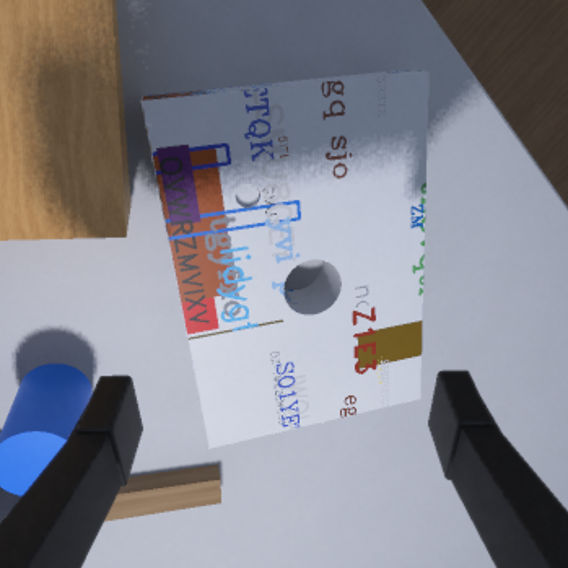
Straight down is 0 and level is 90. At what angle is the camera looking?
26 degrees.

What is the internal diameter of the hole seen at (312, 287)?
2.8 cm.

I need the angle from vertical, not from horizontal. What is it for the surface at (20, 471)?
90 degrees.

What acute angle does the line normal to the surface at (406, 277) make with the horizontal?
90 degrees.

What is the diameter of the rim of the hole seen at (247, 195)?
1.0 cm.

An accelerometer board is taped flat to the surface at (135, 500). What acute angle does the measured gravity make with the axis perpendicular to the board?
2 degrees.

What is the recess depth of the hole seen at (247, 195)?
0.3 cm.

